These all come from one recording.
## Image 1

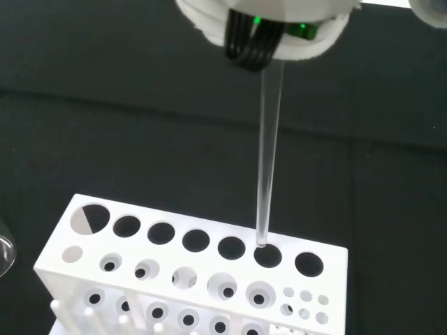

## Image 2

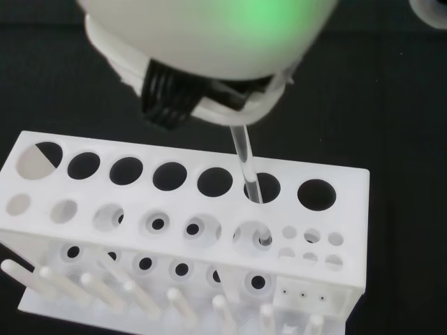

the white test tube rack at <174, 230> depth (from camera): 24.4 cm
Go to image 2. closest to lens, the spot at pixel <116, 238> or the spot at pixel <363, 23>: the spot at pixel <116, 238>
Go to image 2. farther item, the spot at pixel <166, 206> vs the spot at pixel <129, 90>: the spot at pixel <129, 90>
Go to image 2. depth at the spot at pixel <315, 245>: 23.0 cm
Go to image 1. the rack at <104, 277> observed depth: 31.6 cm
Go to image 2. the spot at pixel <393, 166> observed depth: 34.8 cm
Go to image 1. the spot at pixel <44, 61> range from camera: 61.0 cm
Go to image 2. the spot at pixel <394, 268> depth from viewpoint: 30.7 cm
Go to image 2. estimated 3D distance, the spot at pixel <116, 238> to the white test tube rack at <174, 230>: 3.4 cm
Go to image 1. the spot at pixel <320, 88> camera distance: 59.3 cm
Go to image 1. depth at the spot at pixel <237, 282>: 31.5 cm
